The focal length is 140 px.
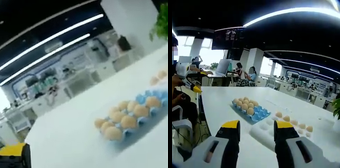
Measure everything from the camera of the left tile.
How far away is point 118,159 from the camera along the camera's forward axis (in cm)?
28.8

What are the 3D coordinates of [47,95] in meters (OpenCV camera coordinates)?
(-0.760, 0.240, 2.839)

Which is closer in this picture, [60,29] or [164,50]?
[164,50]

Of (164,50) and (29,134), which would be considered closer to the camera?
(29,134)

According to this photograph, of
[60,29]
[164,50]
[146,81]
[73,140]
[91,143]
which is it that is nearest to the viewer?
[91,143]

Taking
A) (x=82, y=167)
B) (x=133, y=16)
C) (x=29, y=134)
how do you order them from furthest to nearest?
1. (x=133, y=16)
2. (x=29, y=134)
3. (x=82, y=167)

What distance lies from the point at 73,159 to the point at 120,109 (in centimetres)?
21.6

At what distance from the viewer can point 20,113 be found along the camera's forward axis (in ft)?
9.245

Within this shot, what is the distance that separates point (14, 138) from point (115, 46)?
11.248 ft

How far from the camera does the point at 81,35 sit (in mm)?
5112

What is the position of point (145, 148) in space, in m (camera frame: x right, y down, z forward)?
(0.136, 0.149, 0.270)

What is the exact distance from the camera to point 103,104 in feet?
2.277

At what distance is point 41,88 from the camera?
209.03 inches

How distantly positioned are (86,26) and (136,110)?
5.250 m

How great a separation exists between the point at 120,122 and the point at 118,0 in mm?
3650

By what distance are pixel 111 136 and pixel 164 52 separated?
100.9cm

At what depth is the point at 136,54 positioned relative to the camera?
3.512 meters

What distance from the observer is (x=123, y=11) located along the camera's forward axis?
319.4cm

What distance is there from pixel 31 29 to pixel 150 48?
3.521 metres

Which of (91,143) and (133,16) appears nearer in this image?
(91,143)

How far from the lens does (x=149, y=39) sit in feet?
10.686

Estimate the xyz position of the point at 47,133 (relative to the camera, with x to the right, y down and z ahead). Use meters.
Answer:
(-0.202, 0.269, 0.712)

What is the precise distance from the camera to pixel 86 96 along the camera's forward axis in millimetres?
1058
